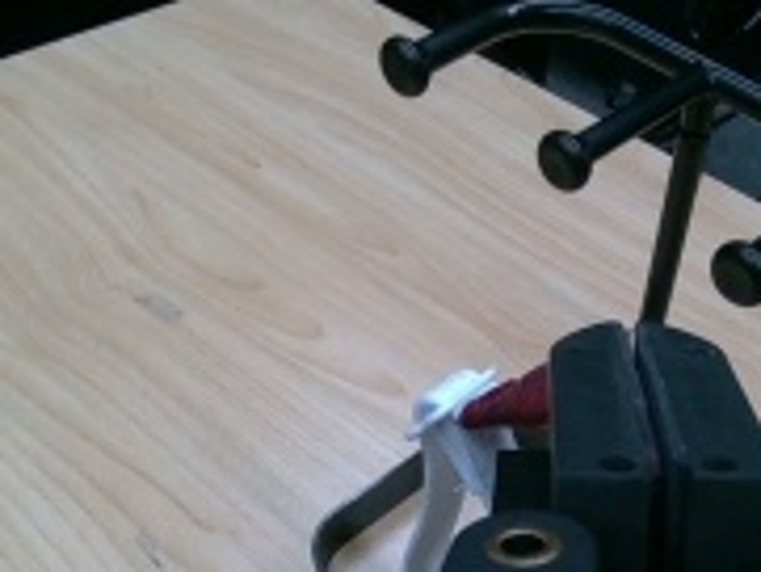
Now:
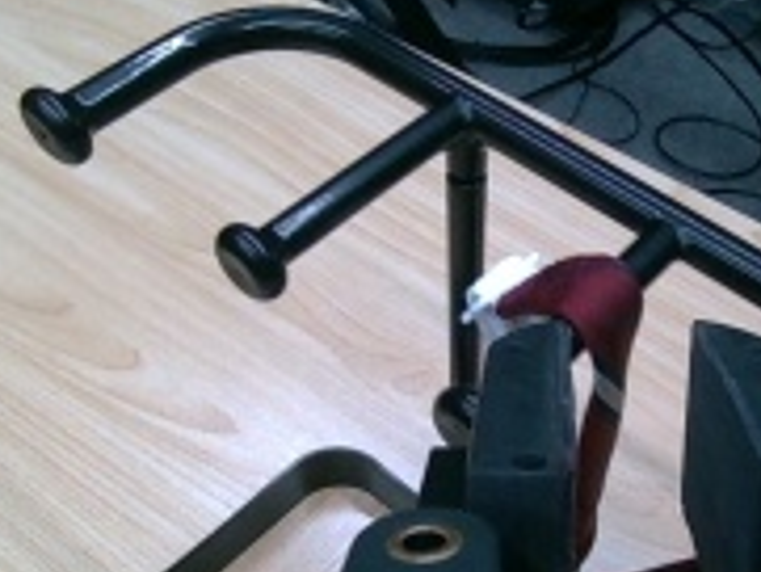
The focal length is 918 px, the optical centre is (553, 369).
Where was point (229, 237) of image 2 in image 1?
[555, 139]
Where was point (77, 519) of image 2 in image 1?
[272, 454]
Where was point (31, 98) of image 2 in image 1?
[395, 44]
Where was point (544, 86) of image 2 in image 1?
hidden
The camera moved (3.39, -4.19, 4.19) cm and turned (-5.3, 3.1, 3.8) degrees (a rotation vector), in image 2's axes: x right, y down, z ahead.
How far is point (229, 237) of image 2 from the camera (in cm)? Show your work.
Match in image 1: (555, 139)
Lens distortion: small
Without the rotation = (555, 139) rotated by (5.3, -3.1, -3.8) degrees = (486, 48)
Shift in x = 486 - 229 = 257 px
Pixels from centre = 486 - 553 = -67 px
Depth = (focal length * move right - pixels from centre * move ahead) / shift = (918 * 3.39 - (-67) * 4.19) / 257 = (3112.02 - (-280.73)) / 257 = 3392.75 / 257 = 13.2 cm
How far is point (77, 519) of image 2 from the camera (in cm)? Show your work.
Match in image 1: (272, 454)
Lens distortion: small
Without the rotation = (272, 454) rotated by (5.3, -3.1, -3.8) degrees = (222, 390)
Shift in x = 222 - 77 = 145 px
Pixels from centre = 222 - 553 = -331 px
Depth = (focal length * move right - pixels from centre * move ahead) / shift = (918 * 3.39 - (-331) * 4.19) / 145 = (3112.02 - (-1386.89)) / 145 = 4498.91 / 145 = 31.0 cm
